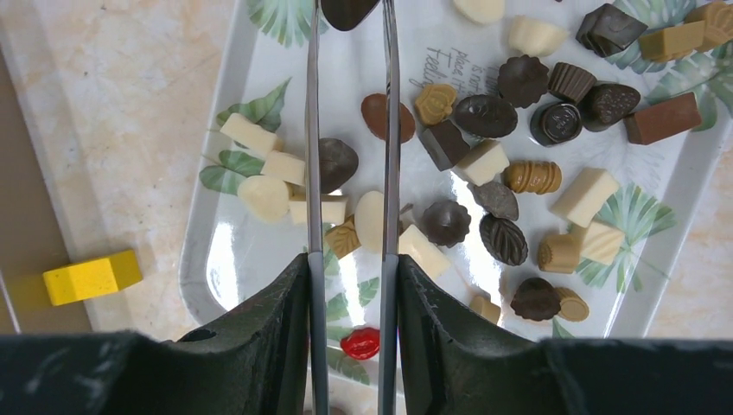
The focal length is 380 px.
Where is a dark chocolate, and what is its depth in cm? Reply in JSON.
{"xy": [441, 138], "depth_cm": 21.8}
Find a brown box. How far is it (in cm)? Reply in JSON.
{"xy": [34, 254], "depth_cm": 25.0}
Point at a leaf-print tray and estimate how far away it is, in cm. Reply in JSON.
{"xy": [240, 250], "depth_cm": 26.3}
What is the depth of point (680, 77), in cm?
23.2
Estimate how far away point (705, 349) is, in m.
0.034
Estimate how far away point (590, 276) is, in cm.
25.0
